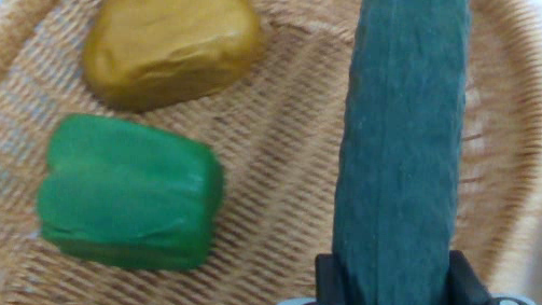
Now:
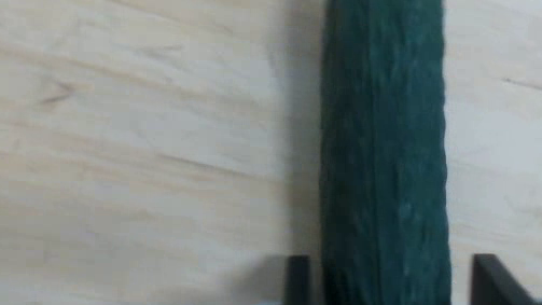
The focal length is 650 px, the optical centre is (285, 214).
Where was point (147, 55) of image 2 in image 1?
out of view
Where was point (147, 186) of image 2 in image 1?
out of view
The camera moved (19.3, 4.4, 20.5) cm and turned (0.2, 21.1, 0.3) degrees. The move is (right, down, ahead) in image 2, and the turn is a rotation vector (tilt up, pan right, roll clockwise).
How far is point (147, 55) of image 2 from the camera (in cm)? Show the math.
In image 1: out of view, so can't triangulate
Estimated depth: about 21.0 cm
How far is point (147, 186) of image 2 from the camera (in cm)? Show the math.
In image 1: out of view, so can't triangulate
Estimated depth: about 19.7 cm
